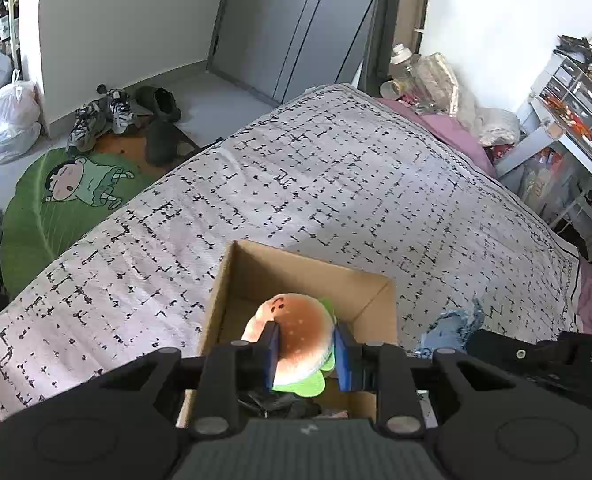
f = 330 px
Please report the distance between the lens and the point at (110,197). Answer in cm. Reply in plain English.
The distance from the camera to the point at (110,197) comes out to 89.0 centimeters.
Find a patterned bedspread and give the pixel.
(333,177)
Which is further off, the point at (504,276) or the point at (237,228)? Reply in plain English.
For the point at (504,276) versus the point at (237,228), the deeper object is the point at (504,276).
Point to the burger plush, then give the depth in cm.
(294,336), 14.2 centimeters
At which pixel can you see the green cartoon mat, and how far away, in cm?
(69,195), 84.4 centimeters
